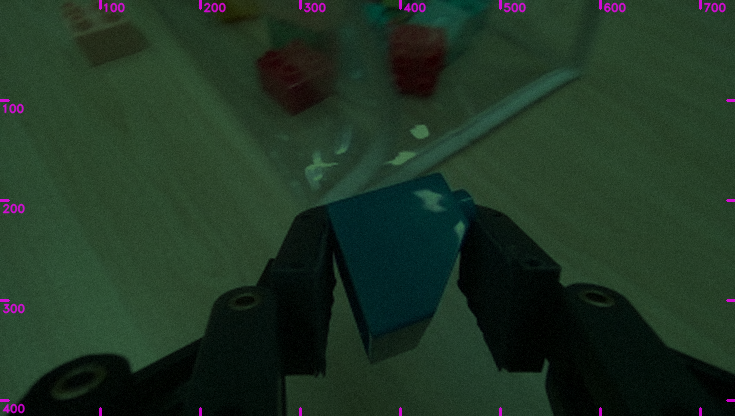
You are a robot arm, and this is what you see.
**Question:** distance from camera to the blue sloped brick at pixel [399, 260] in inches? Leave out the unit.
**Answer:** 3.3

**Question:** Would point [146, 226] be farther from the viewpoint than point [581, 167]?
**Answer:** No.

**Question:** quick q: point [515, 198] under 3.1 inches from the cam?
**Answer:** No.

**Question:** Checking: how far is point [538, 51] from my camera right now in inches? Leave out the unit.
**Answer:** 10.1

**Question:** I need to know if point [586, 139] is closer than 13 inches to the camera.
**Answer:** Yes.

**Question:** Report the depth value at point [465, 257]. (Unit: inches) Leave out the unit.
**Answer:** 3.7

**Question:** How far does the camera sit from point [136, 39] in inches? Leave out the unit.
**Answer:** 9.0

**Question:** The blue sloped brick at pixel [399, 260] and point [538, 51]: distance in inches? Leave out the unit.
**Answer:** 9.4

